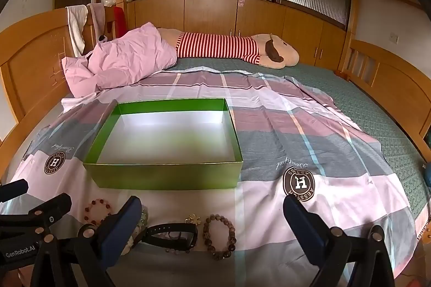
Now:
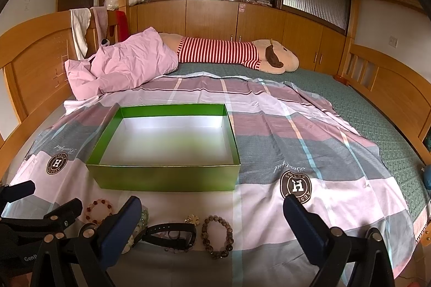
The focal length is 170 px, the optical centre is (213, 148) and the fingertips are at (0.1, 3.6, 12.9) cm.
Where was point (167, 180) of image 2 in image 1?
[167, 178]
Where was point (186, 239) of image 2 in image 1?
[187, 239]
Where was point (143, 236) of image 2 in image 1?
[143, 237]
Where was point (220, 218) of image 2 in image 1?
[222, 217]
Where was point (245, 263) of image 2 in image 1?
[248, 263]
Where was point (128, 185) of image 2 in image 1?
[127, 184]
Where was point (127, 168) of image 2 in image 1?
[126, 166]
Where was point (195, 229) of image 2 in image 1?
[196, 229]
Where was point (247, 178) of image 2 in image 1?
[249, 176]
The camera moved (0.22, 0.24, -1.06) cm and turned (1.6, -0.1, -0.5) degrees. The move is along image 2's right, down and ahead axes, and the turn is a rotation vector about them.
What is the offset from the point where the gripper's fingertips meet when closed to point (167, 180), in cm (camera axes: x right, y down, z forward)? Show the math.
In image 1: (167, 178)
Lens distortion: small
With the camera's turn undone = (167, 178) rotated by (-1.6, 0.1, 0.5) degrees = (167, 183)
Disparity in y = 183 - 180 = 3 px, too small to triangulate
Estimated depth: about 27.4 cm
Right of the camera: about -7.6 cm
Down from the camera: about 5.3 cm
From the fingertips = (right, down, depth) - fingertips = (-7.6, 5.3, 27.4) - (0.1, 3.6, 12.9) = (-7.7, 1.7, 14.5) cm
Between the fingers? no
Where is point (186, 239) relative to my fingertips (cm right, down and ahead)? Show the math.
In image 1: (187, 239)
Lens distortion: too large to triangulate
Estimated depth: about 23.6 cm
Right of the camera: about -4.2 cm
Down from the camera: about 14.2 cm
From the fingertips = (right, down, depth) - fingertips = (-4.2, 14.2, 23.6) - (0.1, 3.6, 12.9) = (-4.3, 10.6, 10.7) cm
Between the fingers? no
